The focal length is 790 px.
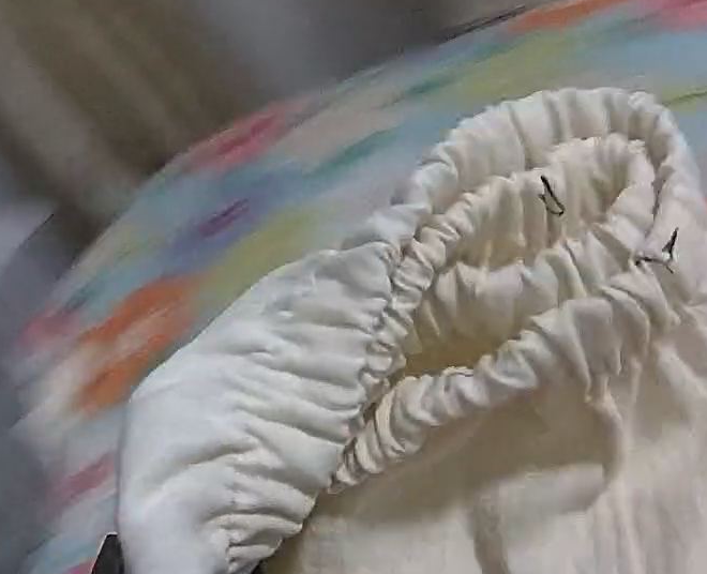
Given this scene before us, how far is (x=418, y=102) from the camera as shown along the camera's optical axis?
0.76 meters

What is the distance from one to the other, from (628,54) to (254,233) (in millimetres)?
364

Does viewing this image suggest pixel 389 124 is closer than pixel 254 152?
Yes

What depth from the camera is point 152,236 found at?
845 mm

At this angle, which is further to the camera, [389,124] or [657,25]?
[389,124]

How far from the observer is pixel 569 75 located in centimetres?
63.8

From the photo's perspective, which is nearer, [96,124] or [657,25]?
[657,25]

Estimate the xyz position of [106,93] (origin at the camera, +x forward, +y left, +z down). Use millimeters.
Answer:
(1125, 354, -294)

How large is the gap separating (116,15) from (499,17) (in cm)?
59.4

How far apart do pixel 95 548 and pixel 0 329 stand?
244 mm

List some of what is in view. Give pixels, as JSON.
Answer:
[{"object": "cream-white garment", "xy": [590, 489]}]

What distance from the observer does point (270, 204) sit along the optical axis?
74.3 cm

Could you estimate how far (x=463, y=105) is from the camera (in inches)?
27.75

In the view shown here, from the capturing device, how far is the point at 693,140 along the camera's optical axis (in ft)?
1.56

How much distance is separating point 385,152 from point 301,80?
0.94 meters

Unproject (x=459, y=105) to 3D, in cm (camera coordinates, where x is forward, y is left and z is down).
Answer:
(70.7, -9.9, -16.3)

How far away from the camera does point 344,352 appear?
0.15 meters

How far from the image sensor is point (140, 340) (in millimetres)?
661
